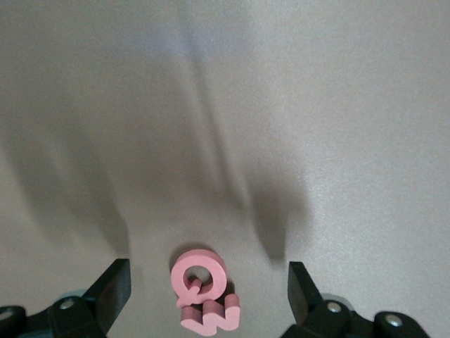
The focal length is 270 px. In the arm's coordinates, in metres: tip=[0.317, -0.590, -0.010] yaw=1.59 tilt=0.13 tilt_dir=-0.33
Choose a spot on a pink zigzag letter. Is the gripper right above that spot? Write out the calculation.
Pink zigzag letter: at (216, 316)
Going straight down, the gripper lands at: (210, 275)
Gap right in the image ≈ 0.005 m
Gap up in the image ≈ -0.017 m
Image right, in the arm's axes = (cos(yaw), sin(yaw)) = (cos(1.59), sin(1.59)) = (-0.019, 1.000)
Image up, in the arm's axes = (-sin(yaw), cos(yaw)) = (-1.000, -0.019)
Move = gap right × image right + gap up × image up = 0.005 × (-0.019, 1.000) + (-0.017) × (-1.000, -0.019) = (0.017, 0.005) m
Target = tip + move = (0.317, -0.590) + (0.017, 0.005) = (0.334, -0.585) m
Length of the move = √(0.017² + 0.005²) = 0.018 m
Lined up (within 0.02 m)? 0.018 < 0.02, so yes
